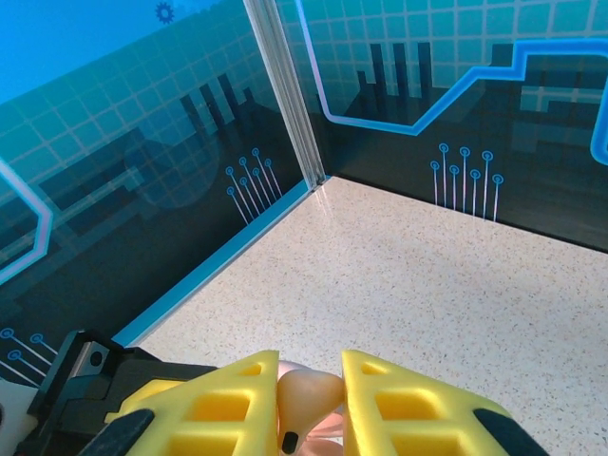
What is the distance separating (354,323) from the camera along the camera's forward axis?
0.567 meters

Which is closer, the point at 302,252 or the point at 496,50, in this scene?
the point at 496,50

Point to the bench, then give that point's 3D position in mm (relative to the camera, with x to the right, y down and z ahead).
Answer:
(457, 285), at (232, 82, 567)

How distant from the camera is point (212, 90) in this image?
0.692m

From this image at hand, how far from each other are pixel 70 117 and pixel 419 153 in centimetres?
57.1

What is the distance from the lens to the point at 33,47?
0.498 meters

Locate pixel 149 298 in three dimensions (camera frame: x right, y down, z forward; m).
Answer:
(-0.309, 0.133, 0.735)

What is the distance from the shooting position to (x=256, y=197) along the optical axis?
84.3cm

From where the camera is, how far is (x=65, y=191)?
57.5cm

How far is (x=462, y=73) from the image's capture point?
529 millimetres

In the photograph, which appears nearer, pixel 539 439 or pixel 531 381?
pixel 539 439

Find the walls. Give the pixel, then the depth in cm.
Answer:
(113,142), 60.2 cm

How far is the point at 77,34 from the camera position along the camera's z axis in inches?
20.69

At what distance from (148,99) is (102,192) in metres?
0.174

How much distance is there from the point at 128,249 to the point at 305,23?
0.521 meters

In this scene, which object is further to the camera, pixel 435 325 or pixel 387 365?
pixel 435 325

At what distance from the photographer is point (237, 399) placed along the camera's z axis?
71mm

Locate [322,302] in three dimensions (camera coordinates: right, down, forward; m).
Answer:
(0.028, 0.116, 0.613)

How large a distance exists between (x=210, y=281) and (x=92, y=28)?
0.457 metres
